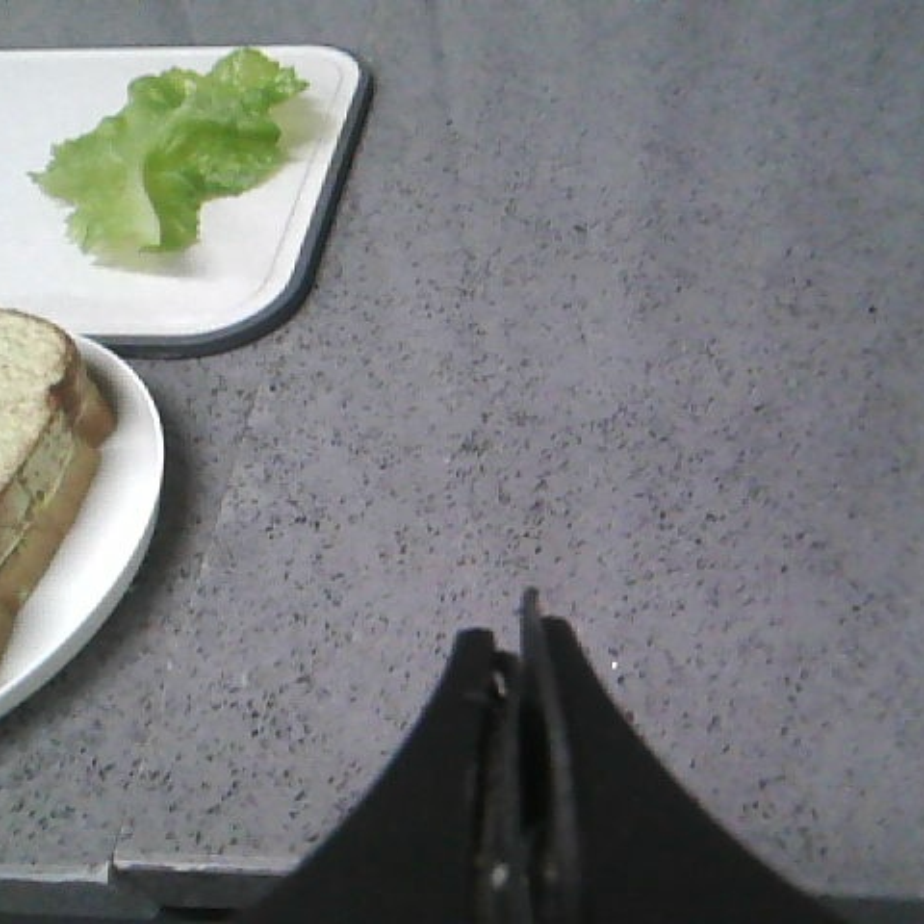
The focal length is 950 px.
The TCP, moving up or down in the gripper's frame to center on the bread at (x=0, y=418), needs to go 1.2 inches down.
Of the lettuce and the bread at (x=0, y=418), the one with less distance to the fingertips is the bread.
